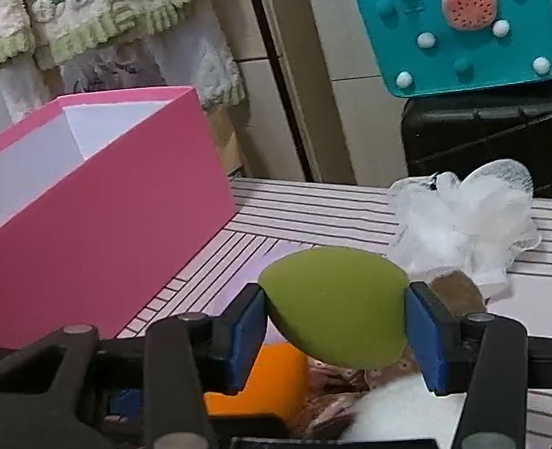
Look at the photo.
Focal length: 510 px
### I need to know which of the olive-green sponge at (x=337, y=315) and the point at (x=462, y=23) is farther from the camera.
the point at (x=462, y=23)

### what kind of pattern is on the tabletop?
it's white with thin dark stripes running across it.

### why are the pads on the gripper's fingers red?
they aren't red, the pads on the fingers are blue.

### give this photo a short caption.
gripper holding a green object over a cluttered table

